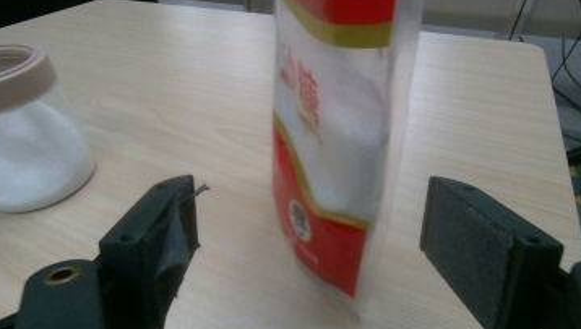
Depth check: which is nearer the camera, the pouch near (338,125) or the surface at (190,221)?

surface at (190,221)

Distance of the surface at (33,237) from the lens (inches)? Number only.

8.6

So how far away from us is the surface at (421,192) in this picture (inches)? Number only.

9.9

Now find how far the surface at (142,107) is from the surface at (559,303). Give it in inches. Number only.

14.2

